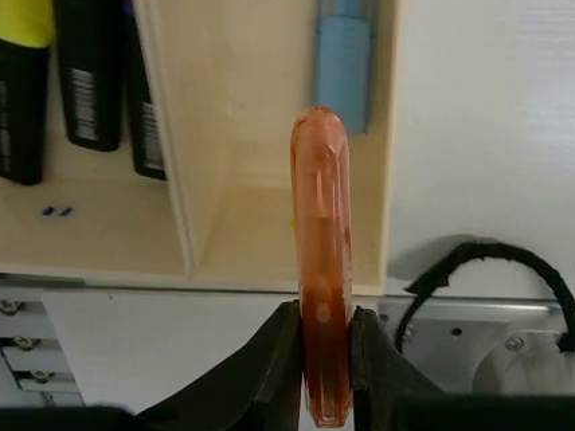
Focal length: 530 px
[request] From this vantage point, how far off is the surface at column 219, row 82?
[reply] That's 22.5 centimeters.
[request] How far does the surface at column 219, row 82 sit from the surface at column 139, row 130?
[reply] About 4.4 centimeters, straight-line.
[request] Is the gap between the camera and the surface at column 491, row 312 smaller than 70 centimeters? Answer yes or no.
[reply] Yes.
